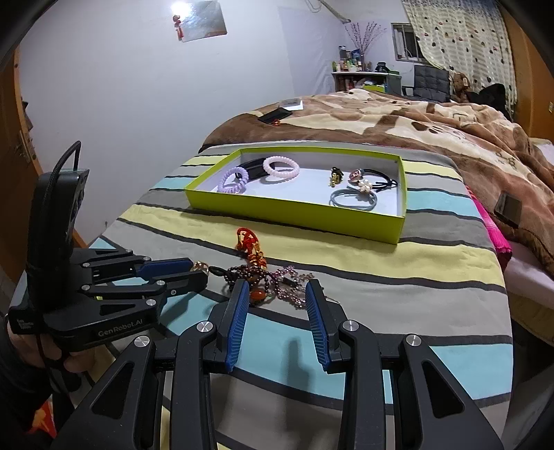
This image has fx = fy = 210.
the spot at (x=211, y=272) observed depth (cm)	20
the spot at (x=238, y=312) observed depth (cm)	9
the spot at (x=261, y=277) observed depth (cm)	17
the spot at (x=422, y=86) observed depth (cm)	146
